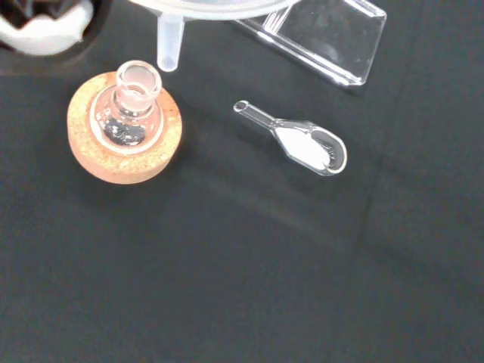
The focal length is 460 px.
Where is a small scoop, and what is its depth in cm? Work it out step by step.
Location: (299, 144)
Endpoints: (235, 104), (345, 165)
Size in pixels = √((345 - 235)² + (165 - 104)²) = 126 px
Actual size ≈ 10.8 cm
Distance = focal length · actual size / size in pixels = 460 · 10.8 / 126 = 39.4 cm
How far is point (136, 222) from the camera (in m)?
0.34
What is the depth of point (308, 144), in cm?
39.8
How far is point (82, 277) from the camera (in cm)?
32.1
